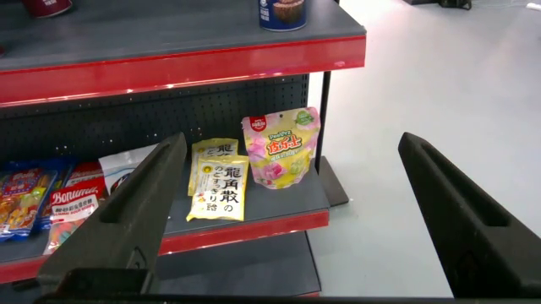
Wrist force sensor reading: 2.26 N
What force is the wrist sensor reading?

The wrist force sensor reads 2.26 N.

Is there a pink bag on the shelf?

Yes, there is a pink bag on the shelf.

How far back from the lens is the pink bag at (281, 145)?

25.8 inches

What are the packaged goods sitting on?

Dark store-style shelves with red edges

What distance is there between the yellow bag at (218, 176) and the pink bag at (281, 145)?

7.6 inches

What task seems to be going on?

Picking or stocking packaged snacks

need width of the yellow bag at (218, 176)

4.9 inches

